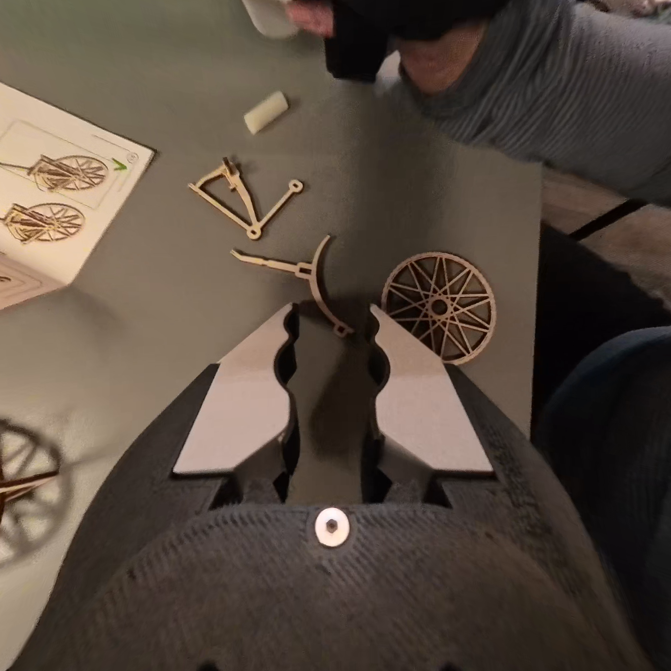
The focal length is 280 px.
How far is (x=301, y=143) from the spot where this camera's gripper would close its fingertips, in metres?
0.106

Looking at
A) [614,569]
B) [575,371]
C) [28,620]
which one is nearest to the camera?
[28,620]

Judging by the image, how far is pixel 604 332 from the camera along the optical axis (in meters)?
0.274

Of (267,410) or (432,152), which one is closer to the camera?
(267,410)

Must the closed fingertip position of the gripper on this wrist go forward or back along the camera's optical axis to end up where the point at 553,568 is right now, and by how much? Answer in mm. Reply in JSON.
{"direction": "back", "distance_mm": 104}

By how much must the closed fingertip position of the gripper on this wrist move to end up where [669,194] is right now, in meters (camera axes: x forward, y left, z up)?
(0.029, -0.214, 0.076)

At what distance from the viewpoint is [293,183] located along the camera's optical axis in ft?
0.539

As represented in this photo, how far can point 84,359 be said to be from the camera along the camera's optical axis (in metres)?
0.142

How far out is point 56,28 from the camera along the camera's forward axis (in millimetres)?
171

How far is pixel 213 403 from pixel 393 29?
0.140 metres

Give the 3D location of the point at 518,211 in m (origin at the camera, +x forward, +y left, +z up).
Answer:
(0.176, -0.114, 0.077)

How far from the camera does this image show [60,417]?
0.137 metres

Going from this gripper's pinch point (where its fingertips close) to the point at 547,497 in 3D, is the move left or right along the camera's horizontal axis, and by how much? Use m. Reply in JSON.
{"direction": "right", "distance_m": 0.044}

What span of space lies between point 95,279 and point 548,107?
0.254m

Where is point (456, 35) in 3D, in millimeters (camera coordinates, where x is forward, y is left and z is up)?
(122, -53, 130)

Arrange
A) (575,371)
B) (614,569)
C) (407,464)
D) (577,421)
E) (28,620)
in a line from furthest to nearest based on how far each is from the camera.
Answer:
(575,371) → (577,421) → (614,569) → (28,620) → (407,464)

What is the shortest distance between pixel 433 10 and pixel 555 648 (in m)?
0.159

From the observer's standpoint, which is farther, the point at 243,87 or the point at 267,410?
the point at 243,87

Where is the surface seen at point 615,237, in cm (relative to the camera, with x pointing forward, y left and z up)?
(97.1, -96.7, 33.7)

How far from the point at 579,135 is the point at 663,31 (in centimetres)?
4.9

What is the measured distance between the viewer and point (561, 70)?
0.442 ft

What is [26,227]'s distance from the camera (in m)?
0.150

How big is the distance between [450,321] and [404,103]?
0.466ft

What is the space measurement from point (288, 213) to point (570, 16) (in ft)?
0.516

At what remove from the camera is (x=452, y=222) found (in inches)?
6.74

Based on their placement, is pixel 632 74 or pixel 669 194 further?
pixel 669 194

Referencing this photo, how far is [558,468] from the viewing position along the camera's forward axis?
0.220m
